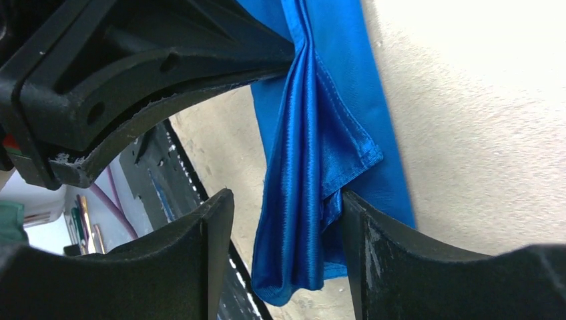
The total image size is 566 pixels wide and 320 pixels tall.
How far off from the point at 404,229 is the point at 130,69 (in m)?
0.099

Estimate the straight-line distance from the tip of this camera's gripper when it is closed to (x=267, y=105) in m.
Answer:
0.059

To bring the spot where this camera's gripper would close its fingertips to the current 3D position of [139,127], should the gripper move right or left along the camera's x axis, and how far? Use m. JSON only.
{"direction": "left", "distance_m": 0.060}

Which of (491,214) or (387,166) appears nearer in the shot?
(491,214)

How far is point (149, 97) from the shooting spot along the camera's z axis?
11.4 centimetres

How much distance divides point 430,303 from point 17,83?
0.105 m

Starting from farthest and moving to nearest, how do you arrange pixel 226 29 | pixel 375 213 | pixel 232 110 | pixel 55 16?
pixel 232 110
pixel 226 29
pixel 375 213
pixel 55 16

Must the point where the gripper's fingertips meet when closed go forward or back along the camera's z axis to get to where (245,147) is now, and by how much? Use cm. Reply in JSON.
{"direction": "forward", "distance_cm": 6.6}

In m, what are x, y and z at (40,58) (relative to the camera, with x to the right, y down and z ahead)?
(-0.064, -0.027, 0.073)

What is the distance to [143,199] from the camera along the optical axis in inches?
13.61

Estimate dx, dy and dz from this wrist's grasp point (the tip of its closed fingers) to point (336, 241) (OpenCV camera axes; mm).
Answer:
(27, 26, 5)

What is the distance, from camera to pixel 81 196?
55.6 cm

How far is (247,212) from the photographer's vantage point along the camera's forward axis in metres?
0.223

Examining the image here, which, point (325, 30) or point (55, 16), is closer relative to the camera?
point (55, 16)

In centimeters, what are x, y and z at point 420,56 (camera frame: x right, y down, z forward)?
(5.8, -4.8, 12.6)

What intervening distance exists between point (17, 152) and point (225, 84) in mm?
81

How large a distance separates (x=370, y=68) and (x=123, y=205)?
0.392 meters

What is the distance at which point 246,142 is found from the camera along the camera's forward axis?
214 mm

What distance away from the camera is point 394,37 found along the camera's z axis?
0.434ft

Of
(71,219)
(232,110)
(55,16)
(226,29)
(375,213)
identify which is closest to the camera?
(55,16)

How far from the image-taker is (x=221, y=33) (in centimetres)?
13.2

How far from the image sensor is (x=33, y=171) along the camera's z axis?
9.8cm

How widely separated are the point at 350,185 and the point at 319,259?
0.130ft

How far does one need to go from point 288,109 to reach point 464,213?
94 millimetres

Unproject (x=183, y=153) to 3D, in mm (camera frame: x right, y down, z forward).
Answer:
(-103, -12, 284)

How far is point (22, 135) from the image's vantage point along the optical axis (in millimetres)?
80
